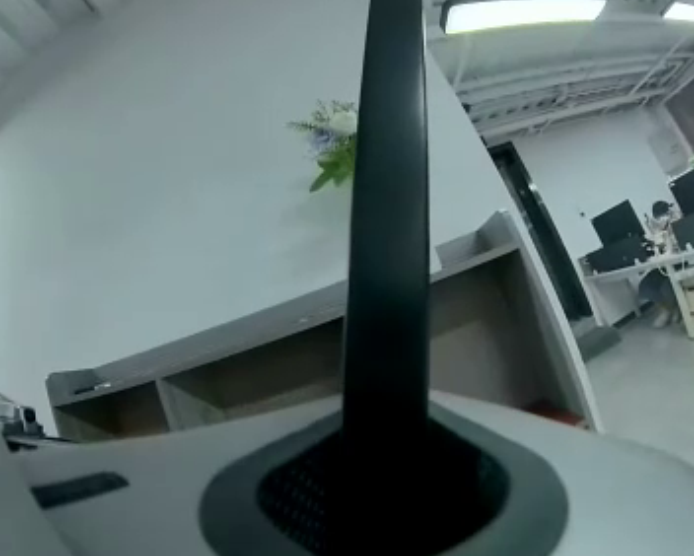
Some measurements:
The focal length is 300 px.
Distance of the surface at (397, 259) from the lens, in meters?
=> Around 0.075 meters.
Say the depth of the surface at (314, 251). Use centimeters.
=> It's about 54.3 centimeters away.
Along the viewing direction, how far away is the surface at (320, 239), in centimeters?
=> Roughly 54.4 centimeters from the viewpoint.
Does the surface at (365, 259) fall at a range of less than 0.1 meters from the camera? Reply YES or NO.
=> YES.
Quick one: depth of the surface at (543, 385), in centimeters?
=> It's roughly 44.0 centimeters from the lens.
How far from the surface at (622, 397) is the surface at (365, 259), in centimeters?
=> That's roughly 295.9 centimeters.
